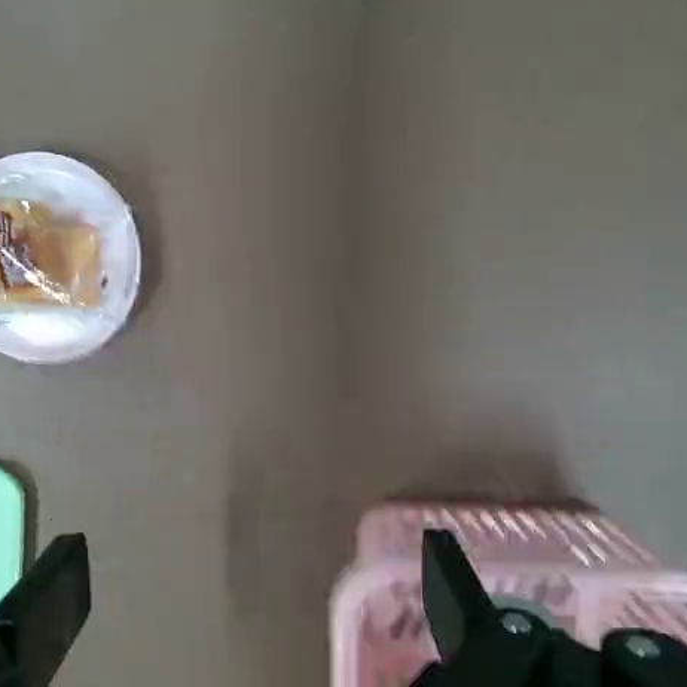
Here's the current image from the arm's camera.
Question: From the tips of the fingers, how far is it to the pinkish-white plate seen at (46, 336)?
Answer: 17.2 in

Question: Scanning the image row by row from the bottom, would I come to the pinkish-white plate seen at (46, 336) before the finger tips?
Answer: no

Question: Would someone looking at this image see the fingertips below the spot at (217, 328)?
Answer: yes

